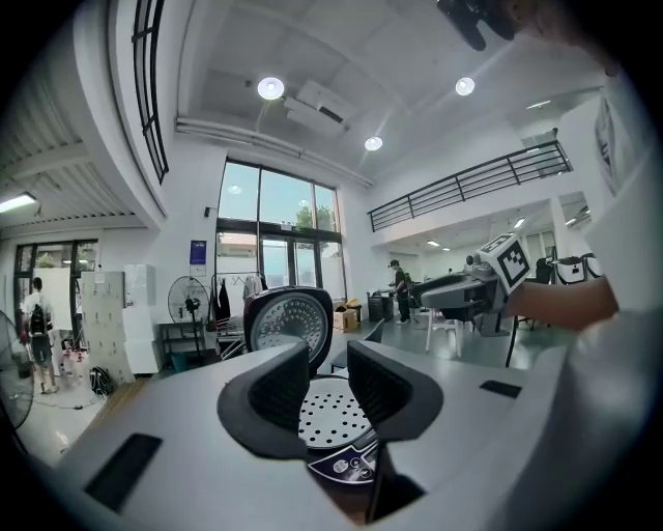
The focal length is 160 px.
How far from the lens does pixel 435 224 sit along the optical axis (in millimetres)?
3764

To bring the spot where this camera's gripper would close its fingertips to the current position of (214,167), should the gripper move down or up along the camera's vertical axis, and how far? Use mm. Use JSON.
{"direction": "up", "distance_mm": 2276}

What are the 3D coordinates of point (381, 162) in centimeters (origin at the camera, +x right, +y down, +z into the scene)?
(197.1, -376.6, 488.9)

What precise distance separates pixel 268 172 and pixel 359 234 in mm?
3434

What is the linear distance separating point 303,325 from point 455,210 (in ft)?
15.661

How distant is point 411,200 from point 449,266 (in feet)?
11.018

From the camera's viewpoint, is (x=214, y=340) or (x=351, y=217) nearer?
(x=214, y=340)

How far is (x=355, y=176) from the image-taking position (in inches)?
198.41

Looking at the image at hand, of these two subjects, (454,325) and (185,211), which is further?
(185,211)

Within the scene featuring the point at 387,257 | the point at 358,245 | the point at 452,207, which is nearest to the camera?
the point at 452,207

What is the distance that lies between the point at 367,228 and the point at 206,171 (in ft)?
16.641

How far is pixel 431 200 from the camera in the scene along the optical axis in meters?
3.850

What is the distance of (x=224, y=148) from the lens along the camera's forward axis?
2851 millimetres

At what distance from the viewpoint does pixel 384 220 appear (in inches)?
204.12

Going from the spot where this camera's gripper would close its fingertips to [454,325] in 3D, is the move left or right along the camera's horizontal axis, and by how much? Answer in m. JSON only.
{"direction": "right", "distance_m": 1.728}

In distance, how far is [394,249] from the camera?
609.4 centimetres

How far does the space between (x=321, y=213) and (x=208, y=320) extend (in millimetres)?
4099

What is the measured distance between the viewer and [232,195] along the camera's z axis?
3148 mm

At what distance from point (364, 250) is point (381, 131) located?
382.9 cm

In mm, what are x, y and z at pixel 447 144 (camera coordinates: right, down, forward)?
(3537, -3598, 3245)

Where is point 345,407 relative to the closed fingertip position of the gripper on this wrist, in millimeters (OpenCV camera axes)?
(38, 303, 206)

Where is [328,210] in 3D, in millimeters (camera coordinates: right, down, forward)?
(55, -1859, 4991)

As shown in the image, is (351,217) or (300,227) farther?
(351,217)

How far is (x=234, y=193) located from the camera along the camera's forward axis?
3.184 m

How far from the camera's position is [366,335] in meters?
3.207

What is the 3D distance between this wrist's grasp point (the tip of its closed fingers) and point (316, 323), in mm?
377

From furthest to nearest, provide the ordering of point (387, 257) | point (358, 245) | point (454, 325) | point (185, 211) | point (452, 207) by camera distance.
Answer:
point (387, 257)
point (358, 245)
point (452, 207)
point (185, 211)
point (454, 325)
